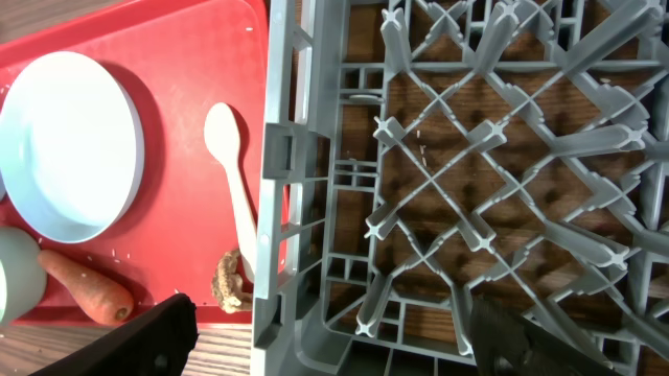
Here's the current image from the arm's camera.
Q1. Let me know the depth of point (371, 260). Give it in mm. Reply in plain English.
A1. The estimated depth of point (371, 260) from the camera is 251 mm.

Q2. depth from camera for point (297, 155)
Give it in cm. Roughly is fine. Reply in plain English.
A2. The range from the camera to point (297, 155) is 21 cm.

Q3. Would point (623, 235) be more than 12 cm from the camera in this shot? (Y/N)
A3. Y

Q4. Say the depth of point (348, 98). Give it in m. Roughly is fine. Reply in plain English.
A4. From the lens, point (348, 98) is about 0.25 m away.

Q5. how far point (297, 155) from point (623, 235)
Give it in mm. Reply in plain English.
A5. The distance from point (297, 155) to point (623, 235) is 218 mm.

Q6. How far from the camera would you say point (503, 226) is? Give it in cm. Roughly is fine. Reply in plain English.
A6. The distance from the camera to point (503, 226) is 24 cm.

